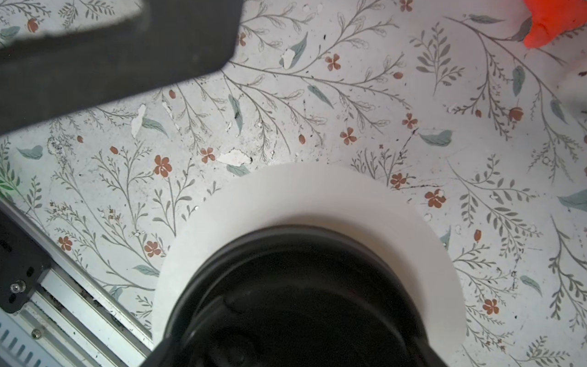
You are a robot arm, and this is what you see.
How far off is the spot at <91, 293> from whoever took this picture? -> 31.7 cm.
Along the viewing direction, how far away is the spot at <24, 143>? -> 31.1 cm.
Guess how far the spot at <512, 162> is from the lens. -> 27.4 cm.
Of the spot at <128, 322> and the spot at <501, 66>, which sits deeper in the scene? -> The spot at <128, 322>.
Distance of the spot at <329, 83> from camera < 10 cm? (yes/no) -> No.
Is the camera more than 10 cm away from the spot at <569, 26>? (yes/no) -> Yes.
